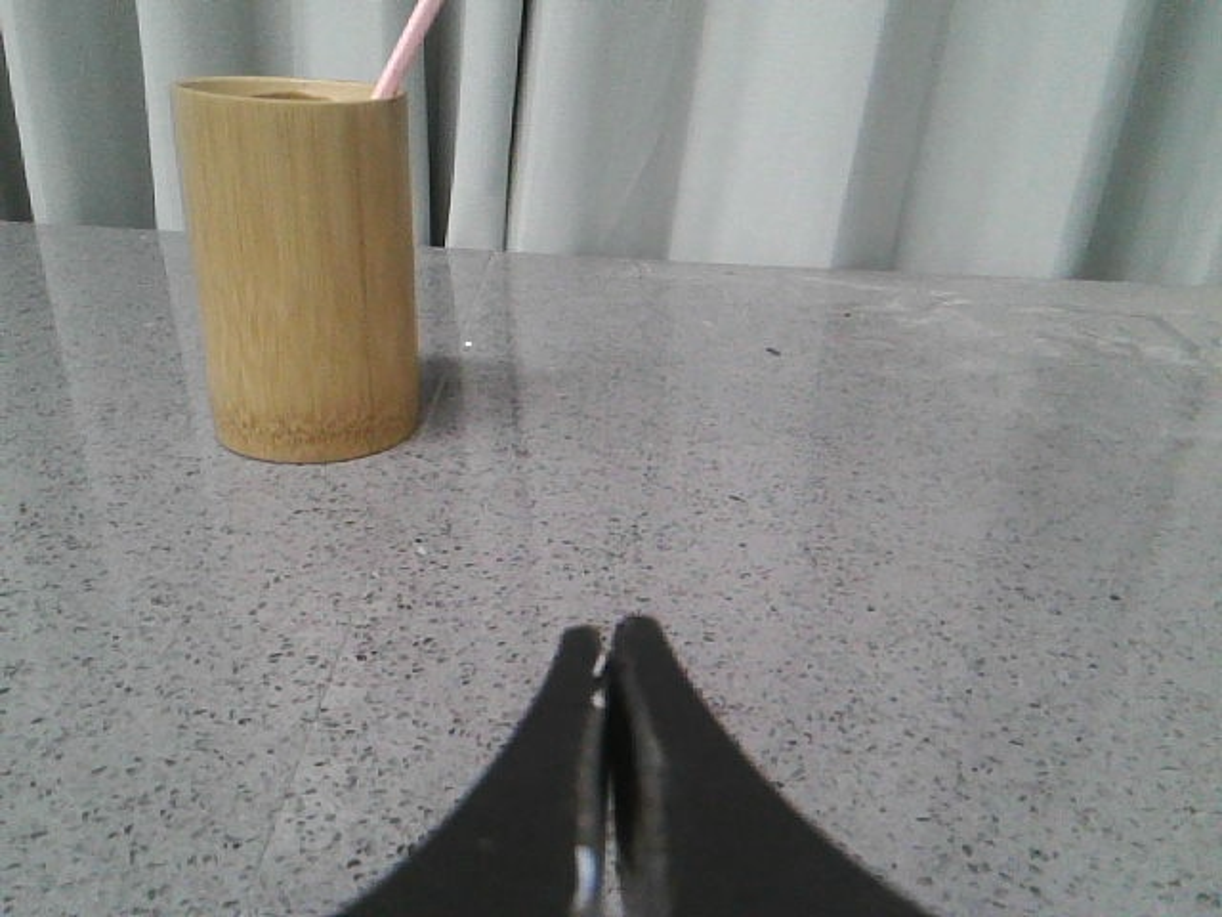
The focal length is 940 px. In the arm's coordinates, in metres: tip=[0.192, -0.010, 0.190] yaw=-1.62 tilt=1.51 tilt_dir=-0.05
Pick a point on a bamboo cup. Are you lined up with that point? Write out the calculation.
Bamboo cup: at (298, 264)
Where the gripper would land if lowered vertically: below the image
Error right in the image ≈ -0.106 m
Error up in the image ≈ 0.214 m
Image right, in the arm's axes = (cos(yaw), sin(yaw)) = (cos(-1.62), sin(-1.62)) = (-0.049, -0.999)
Image up, in the arm's axes = (-sin(yaw), cos(yaw)) = (0.999, -0.049)
Move = error right * image right + error up * image up = -0.106 * (-0.049, -0.999) + 0.214 * (0.999, -0.049) = (0.219, 0.095) m
New position = tip + move = (0.192, -0.010) + (0.219, 0.095) = (0.411, 0.085) m
Distance to move = sqrt(0.219^2 + 0.095^2) = 0.239 m
Lined up (within 0.02 m)? 0.239 >= 0.02, so no
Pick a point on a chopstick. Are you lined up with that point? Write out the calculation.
Chopstick: at (405, 46)
Where the gripper would land if lowered vertically: below the image
Error right in the image ≈ -0.076 m
Error up in the image ≈ 0.271 m
Image right, in the arm's axes = (cos(yaw), sin(yaw)) = (cos(-1.62), sin(-1.62)) = (-0.049, -0.999)
Image up, in the arm's axes = (-sin(yaw), cos(yaw)) = (0.999, -0.049)
Move = error right * image right + error up * image up = -0.076 * (-0.049, -0.999) + 0.271 * (0.999, -0.049) = (0.274, 0.063) m
New position = tip + move = (0.192, -0.010) + (0.274, 0.063) = (0.466, 0.053) m
Distance to move = sqrt(0.274^2 + 0.063^2) = 0.281 m
Lined up (within 0.02 m)? 0.281 >= 0.02, so no
